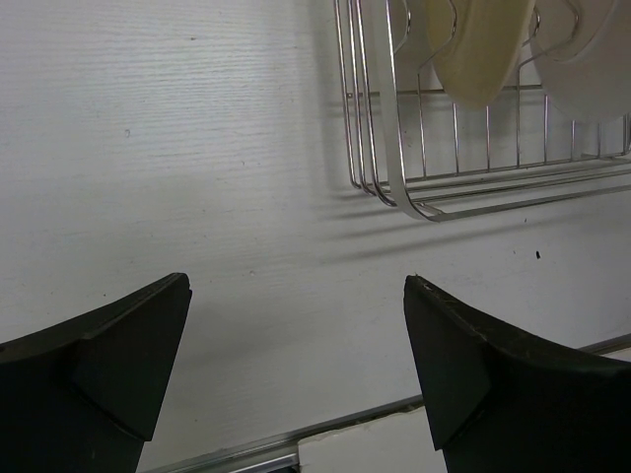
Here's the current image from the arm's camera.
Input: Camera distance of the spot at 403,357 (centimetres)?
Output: 33cm, roughly.
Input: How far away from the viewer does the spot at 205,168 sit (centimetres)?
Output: It's roughly 26cm from the lens.
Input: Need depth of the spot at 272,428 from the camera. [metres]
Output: I'd say 0.30m.
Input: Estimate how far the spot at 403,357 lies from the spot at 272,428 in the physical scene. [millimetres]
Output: Approximately 123mm.
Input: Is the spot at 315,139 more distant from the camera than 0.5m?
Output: Nope.
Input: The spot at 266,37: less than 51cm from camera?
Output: Yep.
